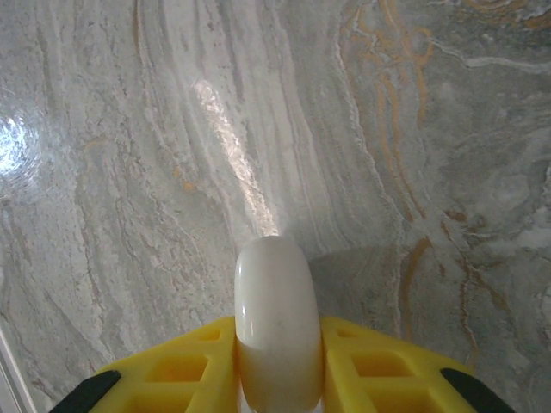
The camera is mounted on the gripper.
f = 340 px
depth of the spot at (370, 55)
Answer in a sentence.
Answer:
The z-distance from the camera to the spot at (370, 55) is 9.7 centimeters.
Distance of the spot at (451, 157) from the lens? Answer in a sentence.
Answer:
Measured from the camera, the spot at (451, 157) is 9.3 centimeters away.
What's the camera's distance to the spot at (501, 101)? Answer in a sentence.
Answer:
The estimated depth of the spot at (501, 101) from the camera is 8.6 centimeters.
Is it more than 20 centimeters from the camera to the spot at (282, 79)? Return a boolean.
Answer:
False
Where along the depth axis is the spot at (488, 157), counting from the camera? Answer in a sentence.
Answer:
The camera's distance to the spot at (488, 157) comes out to 9.0 centimeters.
Camera-to-spot at (250, 72) range? Answer in a sentence.
Answer:
The estimated depth of the spot at (250, 72) from the camera is 11.3 centimeters.
Distance of the spot at (501, 195) from the lens? Answer in a sentence.
Answer:
The spot at (501, 195) lies at roughly 9.0 centimeters from the camera.
Straight-line distance, the spot at (488, 157) to the spot at (282, 79)? Answer in a sentence.
Answer:
The 3D distance between the spot at (488, 157) and the spot at (282, 79) comes to 6.5 centimeters.
